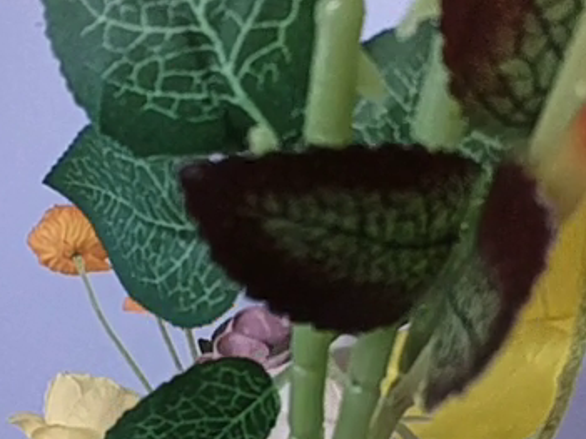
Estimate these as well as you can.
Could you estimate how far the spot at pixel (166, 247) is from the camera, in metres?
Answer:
Around 0.084 metres
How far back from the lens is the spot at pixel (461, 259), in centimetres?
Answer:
Around 5.6 centimetres
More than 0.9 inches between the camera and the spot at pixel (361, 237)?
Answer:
Yes
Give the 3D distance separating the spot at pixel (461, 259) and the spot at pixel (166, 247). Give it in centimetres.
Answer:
Around 4.6 centimetres
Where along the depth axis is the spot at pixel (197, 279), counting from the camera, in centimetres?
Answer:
Around 8.5 centimetres
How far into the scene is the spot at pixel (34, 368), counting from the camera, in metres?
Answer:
Around 0.680 metres
